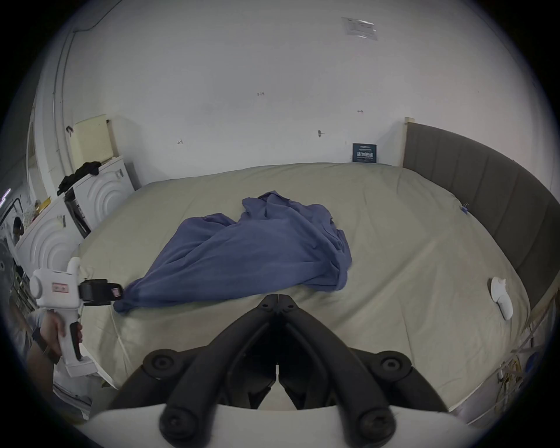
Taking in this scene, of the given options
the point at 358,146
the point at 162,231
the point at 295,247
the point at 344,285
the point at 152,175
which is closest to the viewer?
the point at 344,285

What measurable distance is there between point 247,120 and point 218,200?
612mm

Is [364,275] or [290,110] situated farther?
[290,110]

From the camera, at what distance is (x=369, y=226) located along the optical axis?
0.415 meters

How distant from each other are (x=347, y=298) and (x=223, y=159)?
110.4cm

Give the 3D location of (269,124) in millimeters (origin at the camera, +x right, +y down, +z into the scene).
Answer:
(-68, -616, 908)

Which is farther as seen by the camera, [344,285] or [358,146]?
[358,146]

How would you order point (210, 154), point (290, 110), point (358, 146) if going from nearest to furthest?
point (290, 110) < point (358, 146) < point (210, 154)

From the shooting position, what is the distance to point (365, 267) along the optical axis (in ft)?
1.033

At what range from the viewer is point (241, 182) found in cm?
77.6

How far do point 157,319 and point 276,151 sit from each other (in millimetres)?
1037

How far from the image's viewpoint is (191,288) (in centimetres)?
27.6

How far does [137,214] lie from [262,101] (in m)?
0.945

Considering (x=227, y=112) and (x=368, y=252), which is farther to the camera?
(x=227, y=112)

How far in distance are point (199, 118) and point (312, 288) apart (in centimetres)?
118.0

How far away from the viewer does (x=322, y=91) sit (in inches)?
29.88

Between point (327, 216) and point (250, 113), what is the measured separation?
0.865 m

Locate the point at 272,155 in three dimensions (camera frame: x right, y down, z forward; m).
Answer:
(-0.047, -0.449, 1.021)

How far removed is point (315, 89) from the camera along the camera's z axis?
2.478 ft

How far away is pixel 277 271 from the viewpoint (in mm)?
305

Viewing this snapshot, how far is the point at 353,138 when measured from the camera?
91.1 centimetres

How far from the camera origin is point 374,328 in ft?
0.695

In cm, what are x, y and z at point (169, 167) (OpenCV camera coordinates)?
(-89.1, -45.6, 109.3)
